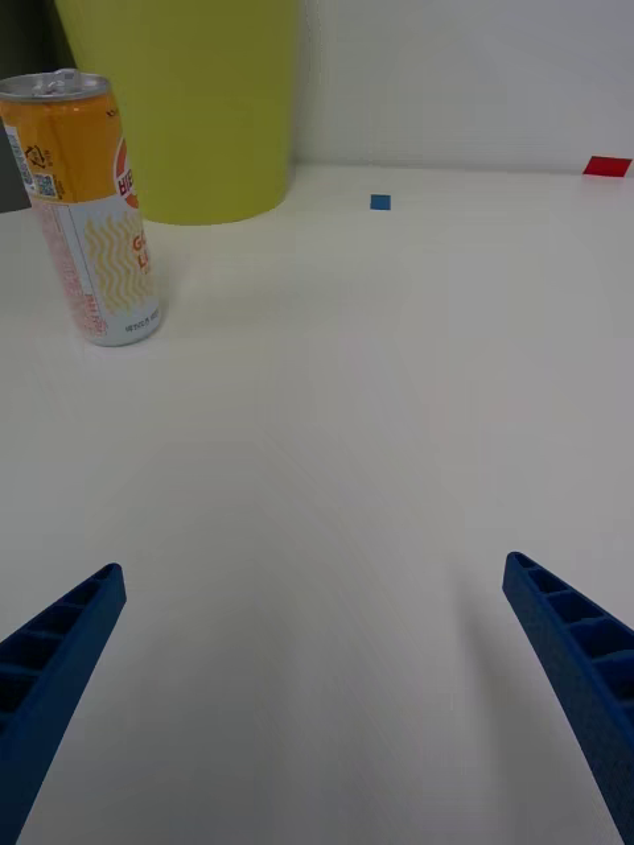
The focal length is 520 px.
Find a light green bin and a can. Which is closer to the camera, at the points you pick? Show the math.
Light green bin: at (198, 99), depth: about 37.9 cm
Can: at (97, 213), depth: about 25.8 cm
Depths: 25.8 < 37.9
Closer: can
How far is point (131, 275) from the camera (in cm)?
29.0
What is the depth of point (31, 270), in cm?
38.6
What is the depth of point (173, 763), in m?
0.158
